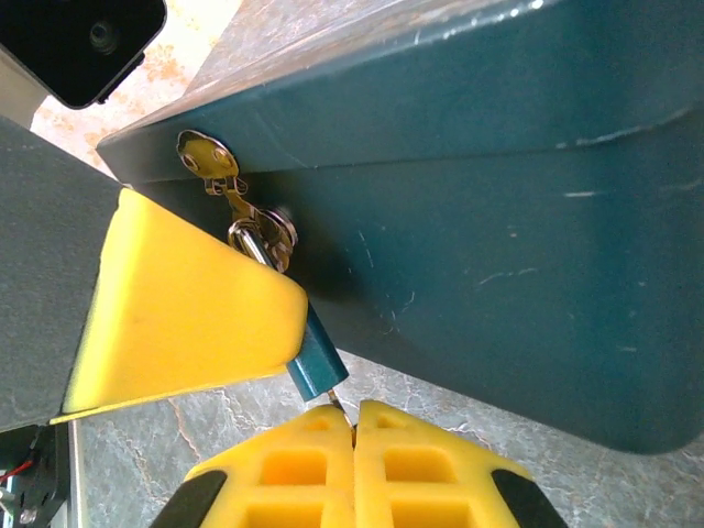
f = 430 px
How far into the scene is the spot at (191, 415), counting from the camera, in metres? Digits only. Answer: 0.267
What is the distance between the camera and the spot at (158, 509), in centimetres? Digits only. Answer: 25.1
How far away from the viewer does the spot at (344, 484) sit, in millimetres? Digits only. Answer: 61
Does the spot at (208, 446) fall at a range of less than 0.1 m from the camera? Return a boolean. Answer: False
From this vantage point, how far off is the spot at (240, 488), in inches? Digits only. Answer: 2.4
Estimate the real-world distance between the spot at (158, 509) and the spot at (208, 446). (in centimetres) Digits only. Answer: 5.2
